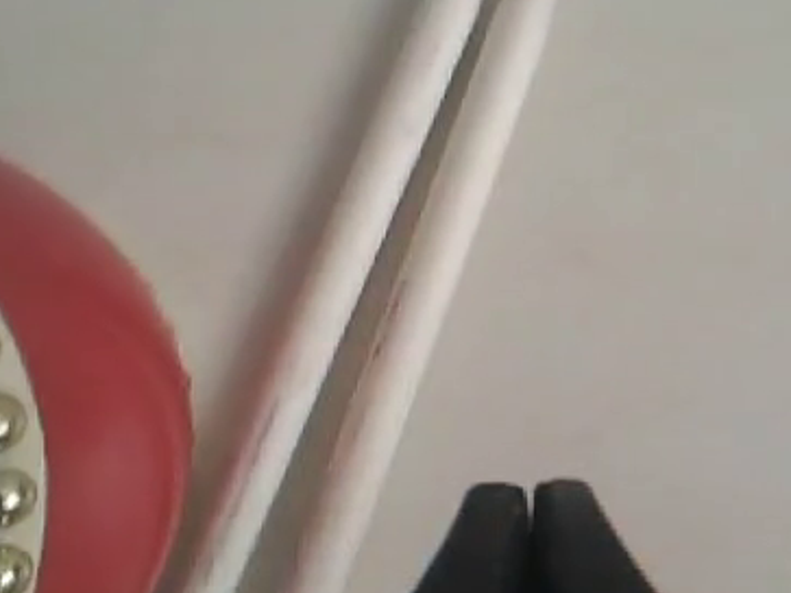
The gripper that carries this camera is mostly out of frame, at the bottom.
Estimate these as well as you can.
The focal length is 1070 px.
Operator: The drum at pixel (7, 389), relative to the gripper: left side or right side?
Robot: left
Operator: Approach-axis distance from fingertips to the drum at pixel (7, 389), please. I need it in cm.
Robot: 7 centimetres
